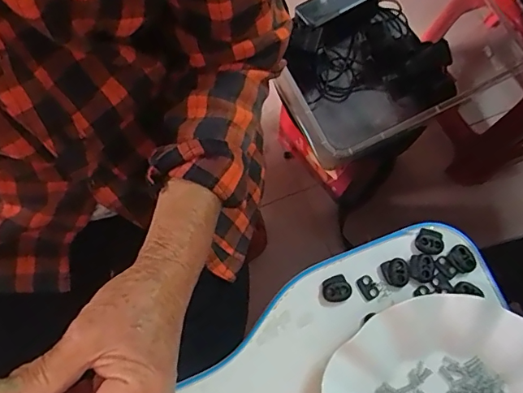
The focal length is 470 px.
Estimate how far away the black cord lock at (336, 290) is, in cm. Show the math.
Edges: (321, 289), (352, 289)
Real size ≈ 2.3 cm
Size in the image = 352 - 321 = 31 px
Depth = focal length * real size / size in the image = 470 * 2.3 / 31 = 34.9 cm
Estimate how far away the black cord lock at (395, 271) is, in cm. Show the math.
Edges: (381, 272), (409, 272)
Real size ≈ 2.1 cm
Size in the image = 409 - 381 = 28 px
Depth = focal length * real size / size in the image = 470 * 2.1 / 28 = 35.2 cm
